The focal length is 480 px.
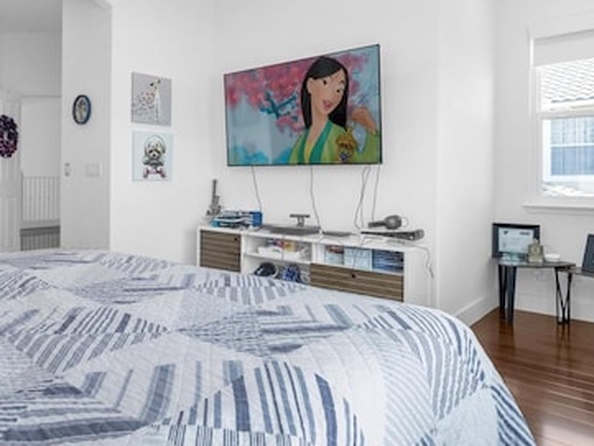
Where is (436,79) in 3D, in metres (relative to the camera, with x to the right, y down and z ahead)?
(0.93, -1.00, 3.47)

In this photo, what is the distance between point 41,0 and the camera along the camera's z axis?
4.34 m

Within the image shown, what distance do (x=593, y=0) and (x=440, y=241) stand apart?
234 cm

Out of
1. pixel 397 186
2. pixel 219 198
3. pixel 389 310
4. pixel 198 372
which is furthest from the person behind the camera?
pixel 219 198

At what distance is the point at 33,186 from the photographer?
5431mm

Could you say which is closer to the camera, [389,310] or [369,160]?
[389,310]

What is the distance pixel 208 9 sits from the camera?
14.3 feet

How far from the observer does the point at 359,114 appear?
144 inches

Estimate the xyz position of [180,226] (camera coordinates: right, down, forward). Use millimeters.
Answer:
(-1053, 25, 4182)

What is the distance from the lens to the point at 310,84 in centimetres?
381

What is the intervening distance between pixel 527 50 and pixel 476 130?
887 mm

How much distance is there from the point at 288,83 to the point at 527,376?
2531 millimetres

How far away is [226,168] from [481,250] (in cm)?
225

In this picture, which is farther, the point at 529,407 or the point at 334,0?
the point at 334,0

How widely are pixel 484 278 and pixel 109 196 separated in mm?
3142

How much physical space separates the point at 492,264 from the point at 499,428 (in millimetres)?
3335

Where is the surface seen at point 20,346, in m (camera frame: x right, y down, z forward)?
(-0.58, 0.26, 0.95)

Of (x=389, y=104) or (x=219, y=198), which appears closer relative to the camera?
(x=389, y=104)

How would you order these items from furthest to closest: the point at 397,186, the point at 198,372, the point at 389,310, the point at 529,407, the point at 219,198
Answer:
the point at 219,198 > the point at 397,186 > the point at 529,407 > the point at 389,310 > the point at 198,372

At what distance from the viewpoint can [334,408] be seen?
854 millimetres

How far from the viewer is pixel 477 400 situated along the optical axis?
133 centimetres

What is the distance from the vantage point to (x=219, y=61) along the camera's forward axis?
445cm

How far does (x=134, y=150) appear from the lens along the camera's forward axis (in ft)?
12.2
